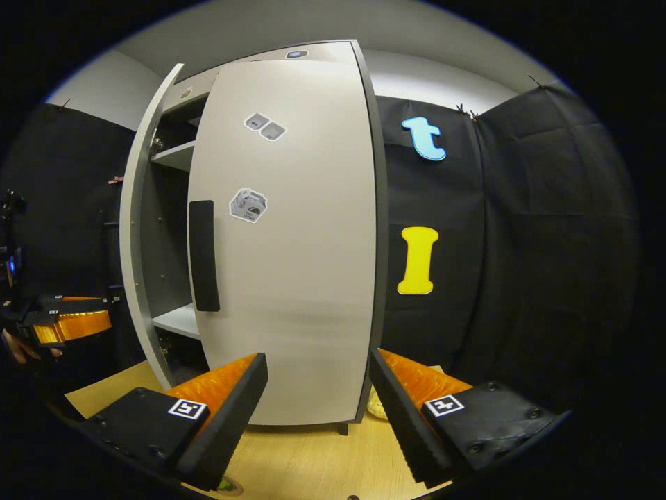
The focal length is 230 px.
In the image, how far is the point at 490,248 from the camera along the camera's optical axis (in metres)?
0.846

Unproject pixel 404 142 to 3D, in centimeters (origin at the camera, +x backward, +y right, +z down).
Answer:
(-86.7, 33.3, -55.4)

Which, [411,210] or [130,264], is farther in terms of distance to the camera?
[411,210]

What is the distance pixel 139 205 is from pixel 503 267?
1327 mm

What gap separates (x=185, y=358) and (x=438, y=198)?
1.154 meters

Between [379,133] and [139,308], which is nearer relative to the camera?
[379,133]

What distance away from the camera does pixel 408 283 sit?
88.8 centimetres

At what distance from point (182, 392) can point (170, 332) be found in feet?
1.738

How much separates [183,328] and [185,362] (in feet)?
0.743

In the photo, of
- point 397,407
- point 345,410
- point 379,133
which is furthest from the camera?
point 345,410

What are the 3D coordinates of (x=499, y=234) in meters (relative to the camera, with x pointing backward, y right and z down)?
(-0.819, 0.780, -0.087)

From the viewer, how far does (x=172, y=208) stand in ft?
1.513

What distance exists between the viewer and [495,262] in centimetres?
83.3

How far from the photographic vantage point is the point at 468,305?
898 millimetres

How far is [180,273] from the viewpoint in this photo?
19.54 inches

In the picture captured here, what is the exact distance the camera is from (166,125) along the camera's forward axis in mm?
370

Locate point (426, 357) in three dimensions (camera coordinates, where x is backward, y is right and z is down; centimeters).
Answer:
(-91.9, 47.8, 59.6)

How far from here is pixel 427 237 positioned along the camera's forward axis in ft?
2.885

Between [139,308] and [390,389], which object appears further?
[139,308]

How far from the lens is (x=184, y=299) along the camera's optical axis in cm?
50.9

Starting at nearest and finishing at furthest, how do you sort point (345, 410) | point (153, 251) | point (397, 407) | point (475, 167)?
point (397, 407) < point (345, 410) < point (153, 251) < point (475, 167)

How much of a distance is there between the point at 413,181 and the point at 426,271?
0.433 meters

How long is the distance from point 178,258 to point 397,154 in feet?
3.087
